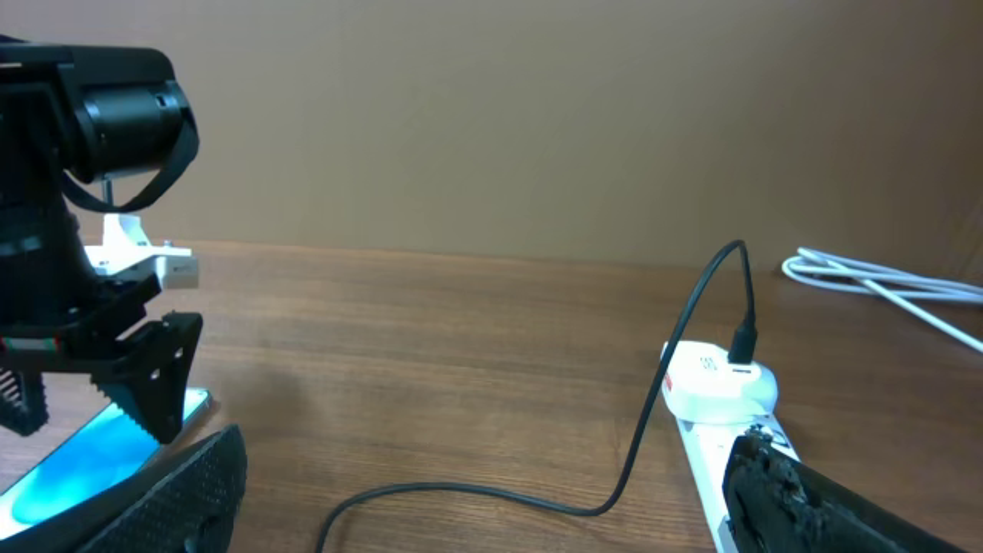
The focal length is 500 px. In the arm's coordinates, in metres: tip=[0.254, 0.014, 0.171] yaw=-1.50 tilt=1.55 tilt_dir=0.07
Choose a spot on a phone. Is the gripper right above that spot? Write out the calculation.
Phone: pixel (111, 447)
Spot straight below the gripper: below the image
Error right in the image ≈ -0.245 m
Error up in the image ≈ 0.170 m
Image right, in the arm's axes = (cos(yaw), sin(yaw)) = (cos(-1.50), sin(-1.50)) = (0.071, -0.997)
Image up, in the arm's axes = (-sin(yaw), cos(yaw)) = (0.997, 0.071)
Move = error right × image right + error up × image up = -0.245 × (0.071, -0.997) + 0.170 × (0.997, 0.071) = (0.152, 0.256) m
Target = tip + move = (0.254, 0.014) + (0.152, 0.256) = (0.406, 0.270) m
Length of the move = √(0.152² + 0.256²) = 0.298 m
Lined up (within 0.02 m)? 0.298 ≥ 0.02, so no
